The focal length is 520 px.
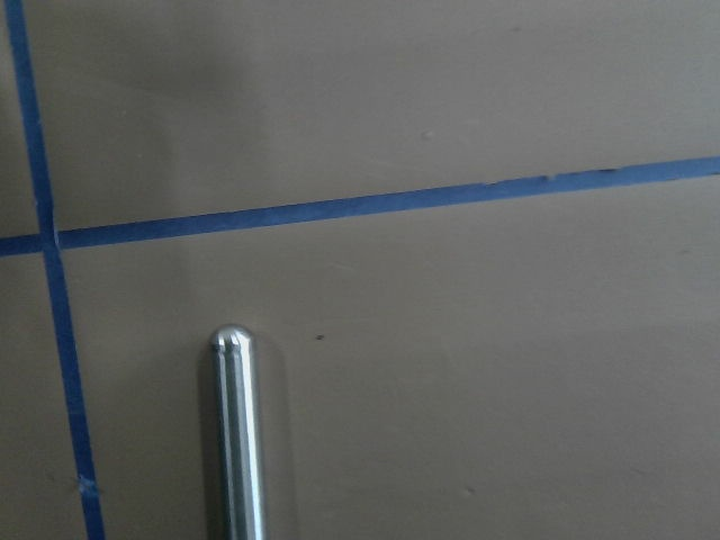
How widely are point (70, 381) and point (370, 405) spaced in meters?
0.162

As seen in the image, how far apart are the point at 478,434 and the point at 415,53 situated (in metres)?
0.203

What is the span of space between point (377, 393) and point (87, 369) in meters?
0.156

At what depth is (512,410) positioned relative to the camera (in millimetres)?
279

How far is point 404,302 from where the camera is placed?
27.7 centimetres

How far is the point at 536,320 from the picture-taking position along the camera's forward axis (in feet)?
0.908

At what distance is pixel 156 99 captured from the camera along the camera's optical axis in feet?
0.893

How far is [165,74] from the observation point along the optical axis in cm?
27.1

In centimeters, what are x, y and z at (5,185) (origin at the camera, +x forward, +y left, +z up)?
(27.5, 18.8, 4.6)

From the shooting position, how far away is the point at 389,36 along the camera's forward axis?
0.270 meters

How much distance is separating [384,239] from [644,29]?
0.171m

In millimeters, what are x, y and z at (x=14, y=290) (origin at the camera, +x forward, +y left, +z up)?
(278, 185, -9)

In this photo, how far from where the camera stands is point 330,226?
0.902ft

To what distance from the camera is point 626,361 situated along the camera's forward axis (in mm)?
277

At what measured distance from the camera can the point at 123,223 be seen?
27.6cm

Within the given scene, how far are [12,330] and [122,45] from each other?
6.35 inches

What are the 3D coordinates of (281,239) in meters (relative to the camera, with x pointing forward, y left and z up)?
(0.276, 0.041, 0.018)

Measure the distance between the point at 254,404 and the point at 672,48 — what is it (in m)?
0.282
